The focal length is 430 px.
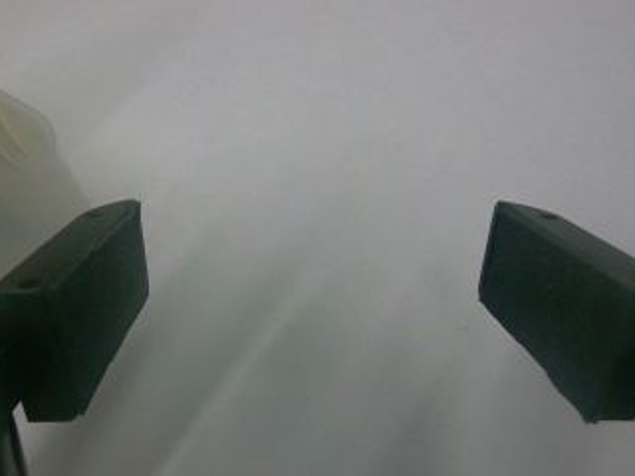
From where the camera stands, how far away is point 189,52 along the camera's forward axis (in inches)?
8.67

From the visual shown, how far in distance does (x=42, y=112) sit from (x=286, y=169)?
13.3cm

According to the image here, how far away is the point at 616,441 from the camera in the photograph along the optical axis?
0.359 feet

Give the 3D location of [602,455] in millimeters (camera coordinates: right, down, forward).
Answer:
(68, 52, 108)

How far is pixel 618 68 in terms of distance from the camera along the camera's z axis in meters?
0.19

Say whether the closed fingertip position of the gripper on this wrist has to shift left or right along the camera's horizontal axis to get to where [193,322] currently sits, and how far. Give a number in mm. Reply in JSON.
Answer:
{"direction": "left", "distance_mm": 36}

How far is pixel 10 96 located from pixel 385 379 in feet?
0.76

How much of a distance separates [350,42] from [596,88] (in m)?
0.11

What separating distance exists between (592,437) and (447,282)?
52mm

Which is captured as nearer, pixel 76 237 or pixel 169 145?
pixel 76 237

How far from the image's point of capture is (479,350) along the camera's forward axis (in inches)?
4.88

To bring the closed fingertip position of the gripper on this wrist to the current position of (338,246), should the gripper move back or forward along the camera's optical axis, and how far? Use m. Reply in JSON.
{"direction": "forward", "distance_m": 0.039}

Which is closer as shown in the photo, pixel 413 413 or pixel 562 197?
pixel 413 413

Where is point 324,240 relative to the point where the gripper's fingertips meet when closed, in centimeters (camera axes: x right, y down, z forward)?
(0.5, 0.6, 4.1)

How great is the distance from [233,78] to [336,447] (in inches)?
6.58

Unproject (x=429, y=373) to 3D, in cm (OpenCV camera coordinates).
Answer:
(3.0, 3.7, 12.1)

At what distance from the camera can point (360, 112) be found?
184 millimetres

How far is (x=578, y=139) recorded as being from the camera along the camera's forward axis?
167 mm

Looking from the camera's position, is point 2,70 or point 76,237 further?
point 2,70

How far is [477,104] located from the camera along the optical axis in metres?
0.18

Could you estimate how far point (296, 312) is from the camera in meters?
0.13

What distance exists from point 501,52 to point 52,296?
0.677ft

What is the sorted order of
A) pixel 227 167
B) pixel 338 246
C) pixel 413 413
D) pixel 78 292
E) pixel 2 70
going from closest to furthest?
pixel 78 292 < pixel 413 413 < pixel 338 246 < pixel 227 167 < pixel 2 70

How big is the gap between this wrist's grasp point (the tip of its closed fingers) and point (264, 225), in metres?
0.05

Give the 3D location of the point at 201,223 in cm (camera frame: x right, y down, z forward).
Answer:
(-4.3, -0.5, 15.6)

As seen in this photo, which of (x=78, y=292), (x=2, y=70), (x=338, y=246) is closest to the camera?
(x=78, y=292)

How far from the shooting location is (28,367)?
2.55 inches
